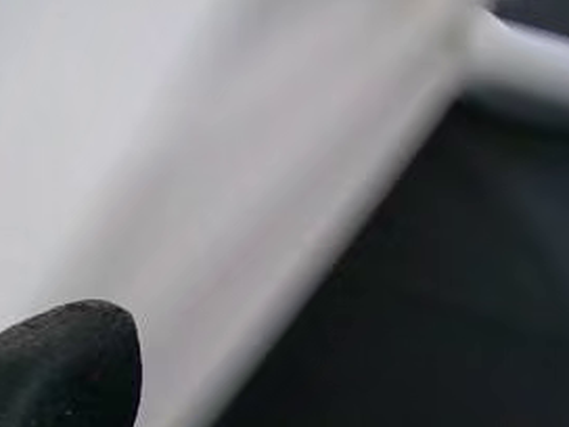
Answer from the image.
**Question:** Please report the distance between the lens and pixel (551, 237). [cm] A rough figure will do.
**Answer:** I'd say 36 centimeters.

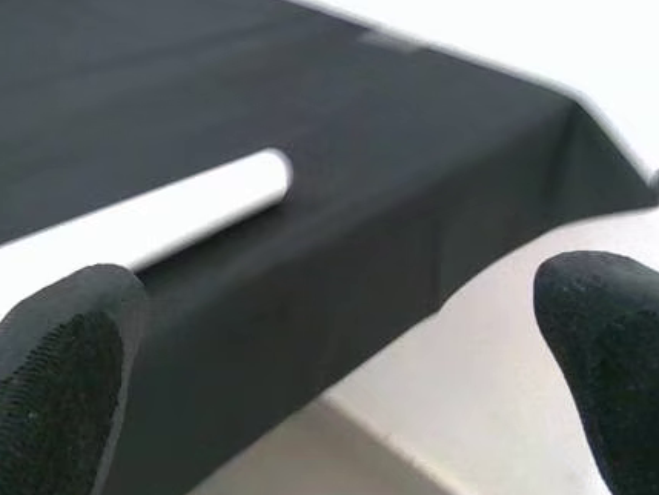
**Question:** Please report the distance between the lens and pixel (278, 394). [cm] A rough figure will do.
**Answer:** I'd say 37 centimeters.

